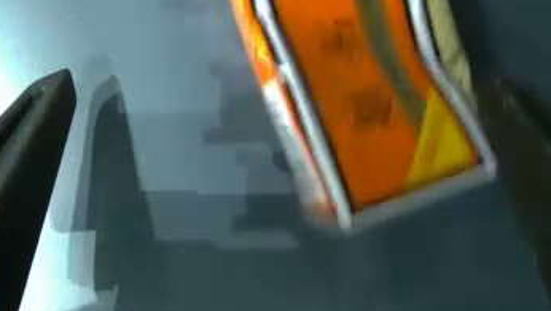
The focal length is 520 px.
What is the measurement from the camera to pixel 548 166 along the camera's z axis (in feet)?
0.327

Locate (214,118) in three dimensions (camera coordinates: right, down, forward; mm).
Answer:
(-18, -11, 153)

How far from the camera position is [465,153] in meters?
0.144

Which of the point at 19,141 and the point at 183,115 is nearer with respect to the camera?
the point at 19,141

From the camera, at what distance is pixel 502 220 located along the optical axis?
0.192 m

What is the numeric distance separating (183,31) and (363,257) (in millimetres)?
93

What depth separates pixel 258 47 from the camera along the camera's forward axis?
0.445ft

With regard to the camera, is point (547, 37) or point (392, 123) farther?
point (547, 37)

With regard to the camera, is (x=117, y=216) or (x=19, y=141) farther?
(x=117, y=216)

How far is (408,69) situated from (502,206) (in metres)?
0.075

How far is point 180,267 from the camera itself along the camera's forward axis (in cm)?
15.7

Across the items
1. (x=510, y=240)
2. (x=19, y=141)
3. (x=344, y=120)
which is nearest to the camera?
(x=19, y=141)

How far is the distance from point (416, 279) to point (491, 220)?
34 millimetres

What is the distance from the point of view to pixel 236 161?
156 mm

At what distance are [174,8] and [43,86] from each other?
1.97 inches

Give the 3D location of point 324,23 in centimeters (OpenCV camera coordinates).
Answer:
(1.3, -3.5, 13.8)

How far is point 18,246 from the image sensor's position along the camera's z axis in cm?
9.3

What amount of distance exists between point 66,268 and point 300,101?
0.083 metres

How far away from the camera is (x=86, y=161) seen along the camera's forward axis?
0.485 feet

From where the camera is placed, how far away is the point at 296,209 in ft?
0.536

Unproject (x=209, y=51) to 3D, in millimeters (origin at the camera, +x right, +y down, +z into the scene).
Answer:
(-20, -31, 151)

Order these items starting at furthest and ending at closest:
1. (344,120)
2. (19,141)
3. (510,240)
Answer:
(510,240) > (344,120) > (19,141)
